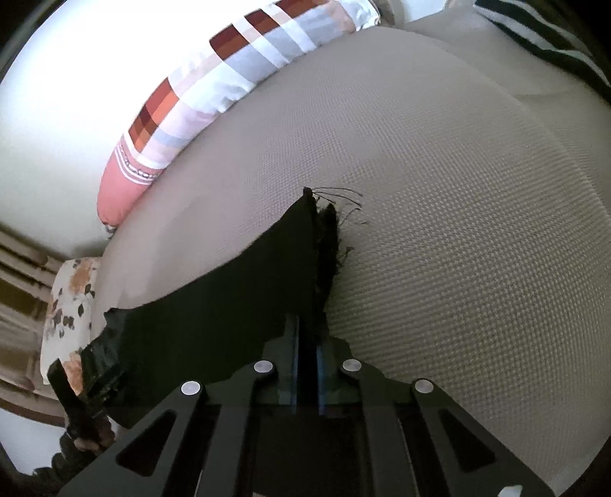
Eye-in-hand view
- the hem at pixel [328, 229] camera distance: 156 millimeters
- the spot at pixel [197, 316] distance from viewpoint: 206 millimeters
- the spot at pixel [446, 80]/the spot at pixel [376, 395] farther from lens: the spot at pixel [446, 80]
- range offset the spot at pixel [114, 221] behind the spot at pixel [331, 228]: 443 millimeters
